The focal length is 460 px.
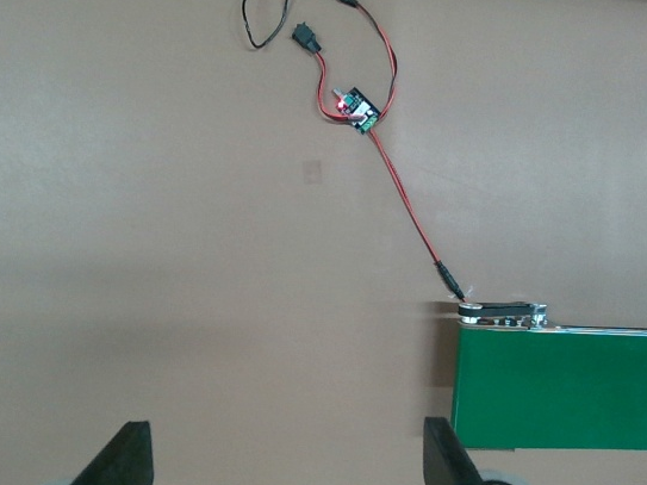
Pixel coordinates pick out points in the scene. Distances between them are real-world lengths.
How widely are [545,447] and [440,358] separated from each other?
0.162 m

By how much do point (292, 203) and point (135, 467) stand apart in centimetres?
47.1

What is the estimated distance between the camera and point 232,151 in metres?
0.579

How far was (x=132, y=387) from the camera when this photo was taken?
59.5 centimetres

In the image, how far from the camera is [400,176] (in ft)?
1.956

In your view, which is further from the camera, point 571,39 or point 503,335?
point 571,39

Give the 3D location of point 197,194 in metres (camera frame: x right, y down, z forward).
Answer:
(-0.159, -0.060, 0.581)

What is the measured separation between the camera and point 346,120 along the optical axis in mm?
585

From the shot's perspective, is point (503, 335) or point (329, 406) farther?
point (329, 406)

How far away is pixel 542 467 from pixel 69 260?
27.58 inches

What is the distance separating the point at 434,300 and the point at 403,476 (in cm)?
25.0

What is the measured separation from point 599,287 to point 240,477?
1.816 feet

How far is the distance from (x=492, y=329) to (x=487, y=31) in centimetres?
37.2

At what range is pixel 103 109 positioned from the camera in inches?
22.23

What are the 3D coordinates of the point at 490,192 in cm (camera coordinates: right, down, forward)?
(21.8, -6.5, 60.5)

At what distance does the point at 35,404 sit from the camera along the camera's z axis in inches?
23.13

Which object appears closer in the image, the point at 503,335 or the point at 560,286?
the point at 503,335

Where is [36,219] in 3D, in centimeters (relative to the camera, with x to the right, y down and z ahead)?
(-35.8, -2.8, 57.0)

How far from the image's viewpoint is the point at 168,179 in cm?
57.7

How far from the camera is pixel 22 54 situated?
0.553m

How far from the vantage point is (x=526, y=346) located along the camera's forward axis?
55.4cm
